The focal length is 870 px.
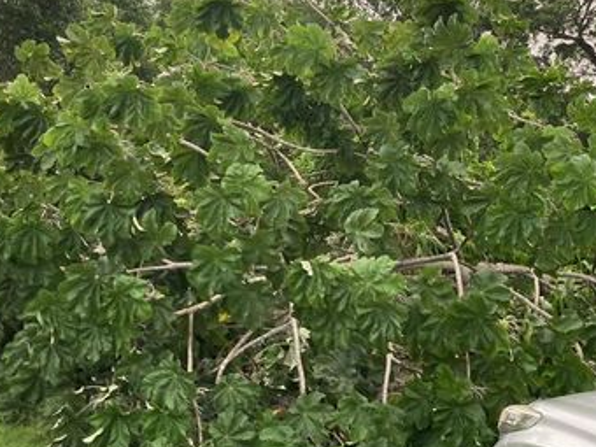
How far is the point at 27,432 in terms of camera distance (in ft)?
18.6

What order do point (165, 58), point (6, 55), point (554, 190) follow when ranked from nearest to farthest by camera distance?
1. point (554, 190)
2. point (165, 58)
3. point (6, 55)

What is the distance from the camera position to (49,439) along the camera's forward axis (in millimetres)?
5490

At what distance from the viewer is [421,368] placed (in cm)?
545

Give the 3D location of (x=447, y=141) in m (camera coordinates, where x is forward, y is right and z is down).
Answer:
(5.40, 0.94, -0.52)

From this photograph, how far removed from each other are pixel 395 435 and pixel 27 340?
2.18m

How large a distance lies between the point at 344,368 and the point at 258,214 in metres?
1.19

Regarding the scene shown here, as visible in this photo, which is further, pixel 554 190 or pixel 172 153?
pixel 172 153

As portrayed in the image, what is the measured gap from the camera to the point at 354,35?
6173 millimetres

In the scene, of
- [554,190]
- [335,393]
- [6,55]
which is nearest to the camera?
[554,190]

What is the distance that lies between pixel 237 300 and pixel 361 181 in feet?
4.85

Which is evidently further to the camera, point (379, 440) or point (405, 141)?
point (405, 141)

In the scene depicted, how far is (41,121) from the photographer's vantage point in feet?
19.2

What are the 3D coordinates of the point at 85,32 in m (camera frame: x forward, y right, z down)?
(6.62, -1.58, -1.43)

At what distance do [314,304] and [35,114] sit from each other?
2518 millimetres

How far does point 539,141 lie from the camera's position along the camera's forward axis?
538 centimetres

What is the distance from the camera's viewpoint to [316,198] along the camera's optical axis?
19.1 feet

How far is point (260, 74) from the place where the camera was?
20.1 ft

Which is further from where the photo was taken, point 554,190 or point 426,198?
point 426,198

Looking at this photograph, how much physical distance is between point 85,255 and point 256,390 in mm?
1473

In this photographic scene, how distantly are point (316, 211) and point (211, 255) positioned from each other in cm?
110

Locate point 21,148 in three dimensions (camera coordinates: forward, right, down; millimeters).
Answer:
(6264, -1905, -529)

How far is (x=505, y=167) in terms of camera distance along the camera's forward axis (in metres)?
4.66
